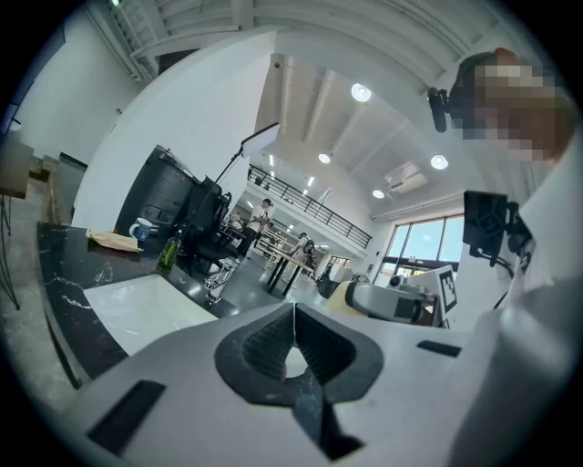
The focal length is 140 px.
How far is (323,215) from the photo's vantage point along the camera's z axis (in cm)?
627.6

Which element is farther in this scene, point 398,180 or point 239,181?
point 398,180

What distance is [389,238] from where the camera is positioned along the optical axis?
553.3 centimetres

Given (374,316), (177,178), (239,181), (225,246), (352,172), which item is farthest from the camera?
(352,172)

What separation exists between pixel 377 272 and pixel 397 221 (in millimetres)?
2514

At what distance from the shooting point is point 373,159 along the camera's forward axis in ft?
15.532

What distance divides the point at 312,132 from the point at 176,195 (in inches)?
236.20

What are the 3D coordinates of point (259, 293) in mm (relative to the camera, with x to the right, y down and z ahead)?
(-566, 1023, 2212)

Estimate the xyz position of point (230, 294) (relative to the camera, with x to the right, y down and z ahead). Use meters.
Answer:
(-0.821, 0.801, 1.640)

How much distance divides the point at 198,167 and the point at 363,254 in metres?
6.936

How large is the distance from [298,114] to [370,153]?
3264 mm

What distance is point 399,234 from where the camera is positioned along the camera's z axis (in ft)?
17.399

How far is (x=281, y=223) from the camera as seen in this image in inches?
251.61

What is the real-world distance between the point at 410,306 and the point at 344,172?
7.074 metres

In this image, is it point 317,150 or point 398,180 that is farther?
point 317,150

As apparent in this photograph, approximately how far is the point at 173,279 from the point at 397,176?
5977 mm

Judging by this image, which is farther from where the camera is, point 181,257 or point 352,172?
point 352,172

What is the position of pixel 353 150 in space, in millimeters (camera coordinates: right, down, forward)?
(2562, -3441, 4935)

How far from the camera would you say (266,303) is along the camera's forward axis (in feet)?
6.611

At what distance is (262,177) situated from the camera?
6.398 meters

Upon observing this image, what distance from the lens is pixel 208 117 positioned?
108.3 cm

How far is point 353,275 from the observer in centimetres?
590.1

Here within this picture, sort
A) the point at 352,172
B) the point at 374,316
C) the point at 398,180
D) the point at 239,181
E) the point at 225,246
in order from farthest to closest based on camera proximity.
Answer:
the point at 352,172 > the point at 398,180 > the point at 239,181 > the point at 225,246 > the point at 374,316
